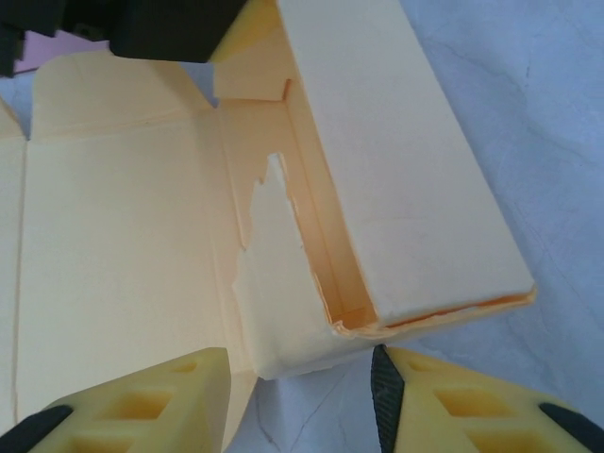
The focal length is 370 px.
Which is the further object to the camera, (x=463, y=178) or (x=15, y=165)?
(x=15, y=165)

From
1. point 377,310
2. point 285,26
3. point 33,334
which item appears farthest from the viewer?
point 33,334

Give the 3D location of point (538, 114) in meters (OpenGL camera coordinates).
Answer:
(0.144, 0.068, -0.220)

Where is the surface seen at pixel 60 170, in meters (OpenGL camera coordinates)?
(-0.124, 0.030, -0.192)

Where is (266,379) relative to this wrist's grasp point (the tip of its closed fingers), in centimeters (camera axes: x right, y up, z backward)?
(-1.5, -3.2, -7.1)

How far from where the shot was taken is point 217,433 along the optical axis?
0.080 m

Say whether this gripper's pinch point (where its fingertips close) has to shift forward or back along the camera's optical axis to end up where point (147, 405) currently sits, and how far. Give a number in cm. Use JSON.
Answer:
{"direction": "back", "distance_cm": 2.2}

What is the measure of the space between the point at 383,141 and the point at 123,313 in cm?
14.4

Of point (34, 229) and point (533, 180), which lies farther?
point (533, 180)

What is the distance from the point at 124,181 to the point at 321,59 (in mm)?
139

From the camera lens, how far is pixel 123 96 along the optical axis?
19.9cm

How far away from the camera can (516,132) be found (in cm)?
21.5

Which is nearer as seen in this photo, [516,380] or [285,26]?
[285,26]

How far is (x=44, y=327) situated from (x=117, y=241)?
4.9 centimetres

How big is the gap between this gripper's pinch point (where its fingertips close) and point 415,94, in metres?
0.074

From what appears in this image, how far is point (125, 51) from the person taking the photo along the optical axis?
13.6cm

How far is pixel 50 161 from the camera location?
194 millimetres

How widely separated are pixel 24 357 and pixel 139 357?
50mm

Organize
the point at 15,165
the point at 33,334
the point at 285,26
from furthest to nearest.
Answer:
the point at 15,165 → the point at 33,334 → the point at 285,26

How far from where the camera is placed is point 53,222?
183 millimetres

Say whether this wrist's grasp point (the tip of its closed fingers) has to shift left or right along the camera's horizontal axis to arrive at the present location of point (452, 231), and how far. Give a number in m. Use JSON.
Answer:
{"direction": "right", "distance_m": 0.031}

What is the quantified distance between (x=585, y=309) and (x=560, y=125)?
0.357 feet

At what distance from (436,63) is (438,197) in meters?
0.185

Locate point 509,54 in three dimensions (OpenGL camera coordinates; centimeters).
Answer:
(13.5, 11.1, -23.5)

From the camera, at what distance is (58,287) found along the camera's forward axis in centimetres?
17.3

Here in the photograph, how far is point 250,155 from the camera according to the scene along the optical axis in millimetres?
197

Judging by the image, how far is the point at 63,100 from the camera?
19.5cm
